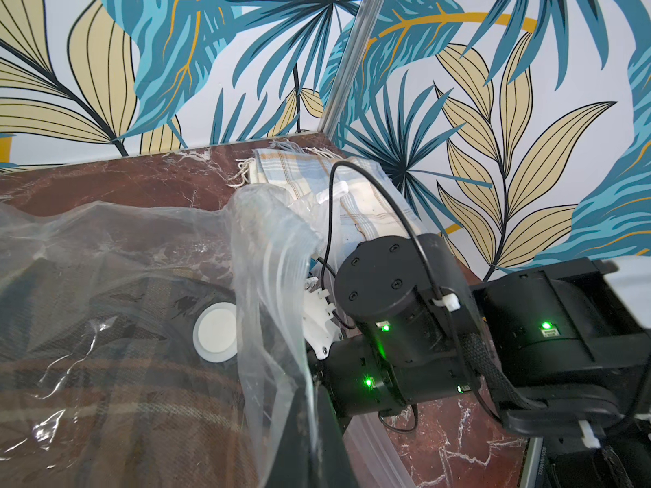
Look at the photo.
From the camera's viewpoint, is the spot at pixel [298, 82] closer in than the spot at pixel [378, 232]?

No

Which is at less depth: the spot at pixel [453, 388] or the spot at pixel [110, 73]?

spot at pixel [453, 388]

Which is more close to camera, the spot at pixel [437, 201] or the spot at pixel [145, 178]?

spot at pixel [145, 178]

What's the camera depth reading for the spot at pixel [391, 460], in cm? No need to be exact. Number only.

32

